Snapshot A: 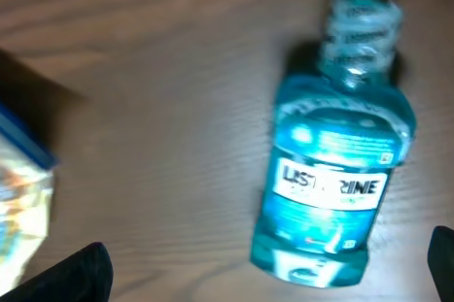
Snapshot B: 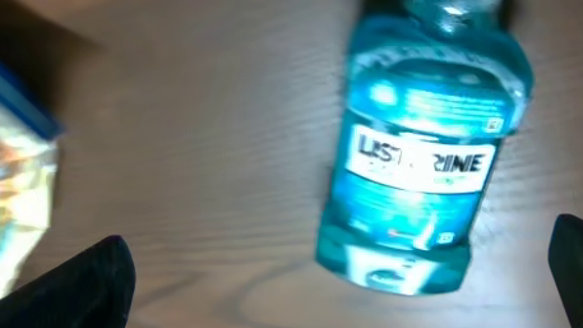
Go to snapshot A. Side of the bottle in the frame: right.
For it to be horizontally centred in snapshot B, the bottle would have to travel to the left.
